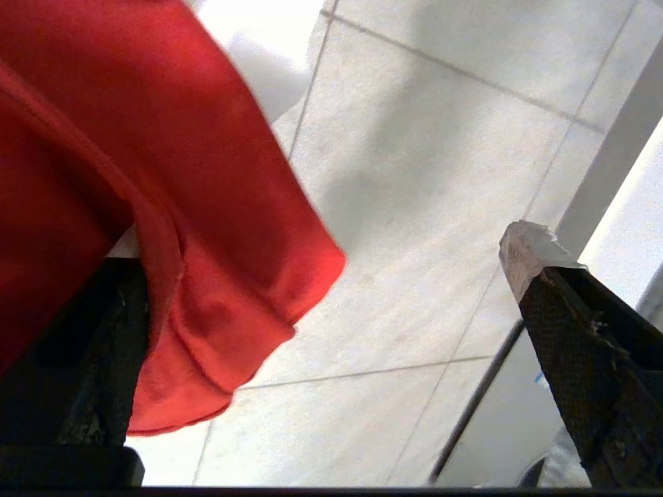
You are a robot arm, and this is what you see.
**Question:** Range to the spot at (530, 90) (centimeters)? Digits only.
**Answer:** 74.8

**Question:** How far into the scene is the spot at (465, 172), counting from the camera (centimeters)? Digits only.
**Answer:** 76.5

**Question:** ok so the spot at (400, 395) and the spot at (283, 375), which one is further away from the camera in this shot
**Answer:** spot at (400, 395)

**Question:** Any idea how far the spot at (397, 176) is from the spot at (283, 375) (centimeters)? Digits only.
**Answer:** 40.1

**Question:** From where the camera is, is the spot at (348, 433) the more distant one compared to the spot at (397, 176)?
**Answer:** yes

